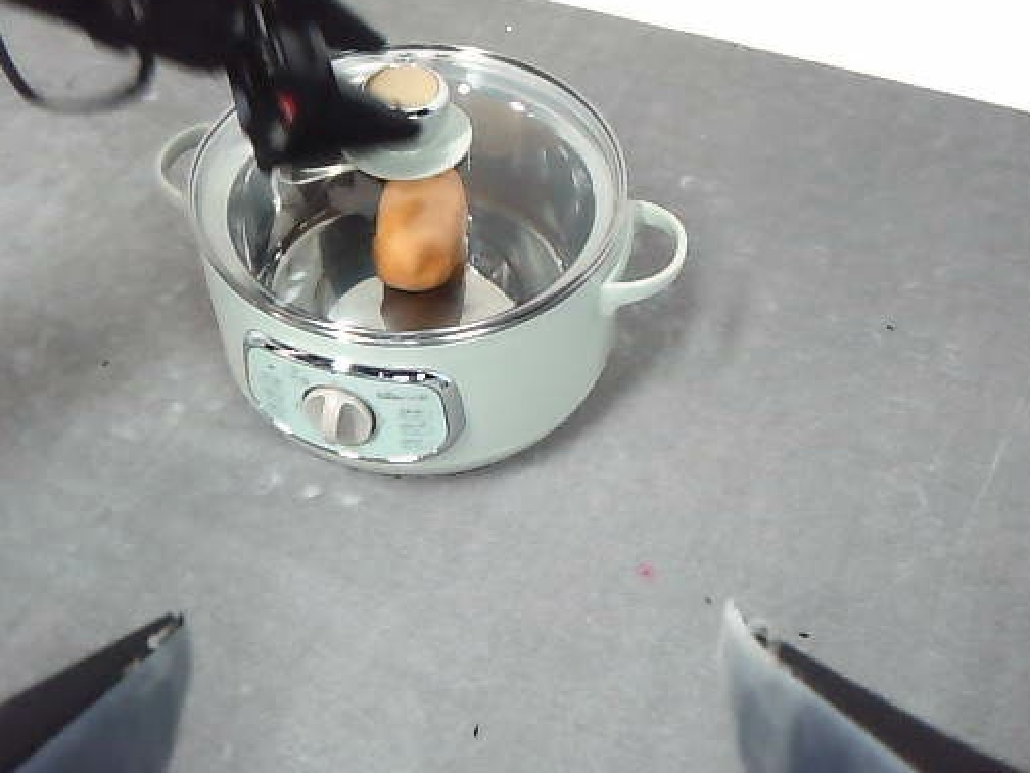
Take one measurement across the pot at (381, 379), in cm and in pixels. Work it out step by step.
True size ≈ 24.2 cm
Opposite edges: (226, 349), (624, 163)
Size in the image = √((624 − 226)² + (349 − 163)²) = 439 px
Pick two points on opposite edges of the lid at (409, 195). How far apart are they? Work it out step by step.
True size ≈ 23.8 cm
Opposite edges: (191, 195), (626, 195)
Size in the image = 626 − 191 = 435 px
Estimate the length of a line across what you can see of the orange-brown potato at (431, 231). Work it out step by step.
True size ≈ 5.2 cm
Opposite edges: (377, 231), (464, 231)
Size in the image = 464 − 377 = 87 px
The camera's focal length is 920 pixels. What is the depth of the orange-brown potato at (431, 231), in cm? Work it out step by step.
Distance = focal length × true size ÷ size in the image = 920 × 5.2 ÷ 87 = 55.0 cm
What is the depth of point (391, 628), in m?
0.50
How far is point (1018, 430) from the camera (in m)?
0.57
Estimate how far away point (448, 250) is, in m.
0.55
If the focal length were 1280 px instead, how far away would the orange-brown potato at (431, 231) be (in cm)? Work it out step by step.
Distance = focal length × true size ÷ size in the image = 1280 × 5.2 ÷ 87 = 76.5 cm
